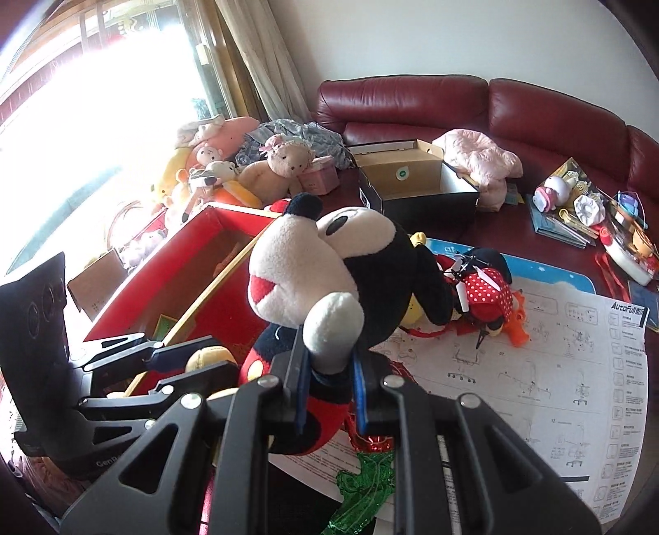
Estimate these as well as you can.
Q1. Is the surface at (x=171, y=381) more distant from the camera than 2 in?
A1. yes

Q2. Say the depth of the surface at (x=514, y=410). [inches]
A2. approx. 10.9 in

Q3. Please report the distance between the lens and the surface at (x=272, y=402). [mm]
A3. approx. 71 mm

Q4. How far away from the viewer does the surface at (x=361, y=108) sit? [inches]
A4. approx. 40.9 in

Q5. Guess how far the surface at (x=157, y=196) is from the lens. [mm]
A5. approx. 942 mm

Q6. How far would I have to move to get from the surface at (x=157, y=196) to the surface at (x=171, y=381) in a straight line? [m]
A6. approx. 1.173 m

